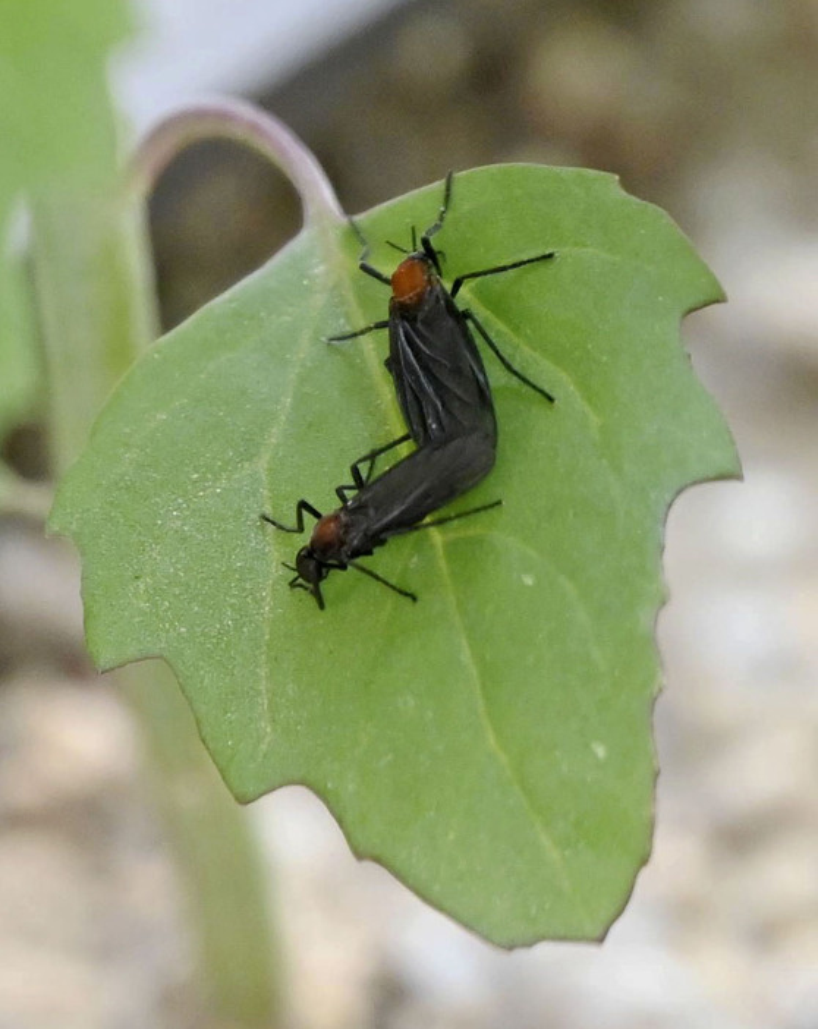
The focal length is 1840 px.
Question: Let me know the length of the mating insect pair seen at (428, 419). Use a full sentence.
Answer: Physically, the mating insect pair seen at (428, 419) is about 1.4 centimeters in length.

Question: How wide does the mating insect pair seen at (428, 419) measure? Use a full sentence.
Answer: To fit around the mating insect pair seen at (428, 419), the fingers should spread 0.6 centimeters.

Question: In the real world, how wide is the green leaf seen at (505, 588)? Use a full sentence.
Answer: The true width of the green leaf seen at (505, 588) is 2.1 centimeters.

